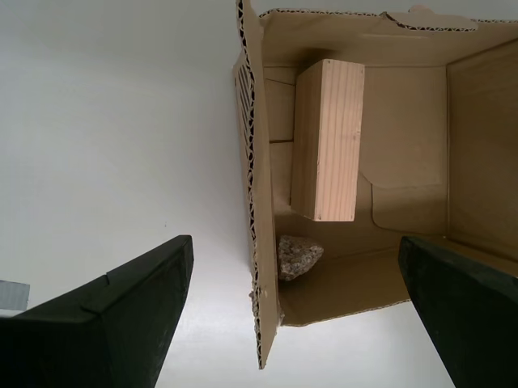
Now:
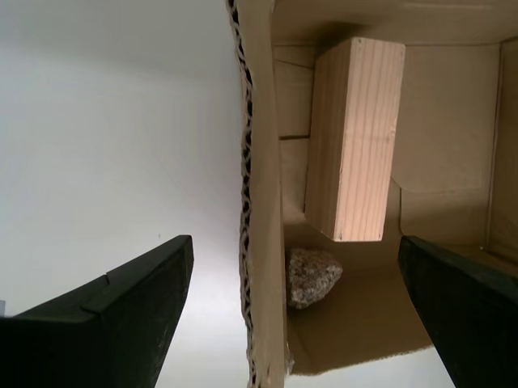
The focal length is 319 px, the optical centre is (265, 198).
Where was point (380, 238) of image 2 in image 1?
[352, 219]
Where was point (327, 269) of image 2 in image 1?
[310, 248]
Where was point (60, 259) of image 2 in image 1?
[80, 246]
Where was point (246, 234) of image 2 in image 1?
[251, 173]
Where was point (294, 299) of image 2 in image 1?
[283, 271]
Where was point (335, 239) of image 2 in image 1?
[315, 219]
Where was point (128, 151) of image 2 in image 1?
[141, 153]
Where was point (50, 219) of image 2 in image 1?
[73, 211]
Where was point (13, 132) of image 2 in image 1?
[45, 136]
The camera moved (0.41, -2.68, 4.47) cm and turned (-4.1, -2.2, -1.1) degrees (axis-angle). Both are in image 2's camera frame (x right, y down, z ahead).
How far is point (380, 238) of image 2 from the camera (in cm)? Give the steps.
In image 1: (352, 219)
Lens distortion: small
Without the rotation = (352, 219) rotated by (4.1, 2.2, 1.1) degrees = (365, 198)
Disparity in y = 198 − 238 = -40 px
Pixels from centre = 198 − 198 = 0 px
Depth = (focal length × move down − pixels from centre × move ahead) / disparity = (319 × (-2.68) − 0 × 4.47) / (-40) = (-854.92 − 0) / (-40) = -854.92 / (-40) = 21.4 cm
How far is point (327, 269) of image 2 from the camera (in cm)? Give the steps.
In image 1: (310, 248)
Lens distortion: small
Without the rotation = (310, 248) rotated by (4.1, 2.2, 1.1) degrees = (321, 226)
Disparity in y = 226 − 269 = -43 px
Pixels from centre = 226 − 198 = 28 px
Depth = (focal length × move down − pixels from centre × move ahead) / disparity = (319 × (-2.68) − 28 × 4.47) / (-43) = (-854.92 − 125.16) / (-43) = -980.08 / (-43) = 22.8 cm
